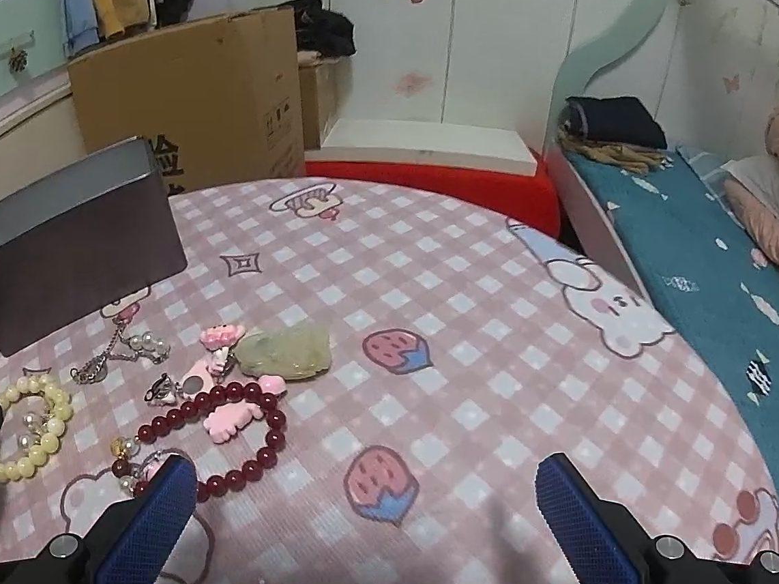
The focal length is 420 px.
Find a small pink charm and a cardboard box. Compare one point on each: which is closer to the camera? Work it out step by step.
Small pink charm: at (217, 337), depth ≈ 19.4 cm
Cardboard box: at (316, 78), depth ≈ 98.5 cm
Compare the depths: 19.4 < 98.5
Closer: small pink charm
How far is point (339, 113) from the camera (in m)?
1.335
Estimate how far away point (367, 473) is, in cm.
15.5
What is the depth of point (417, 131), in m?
1.247
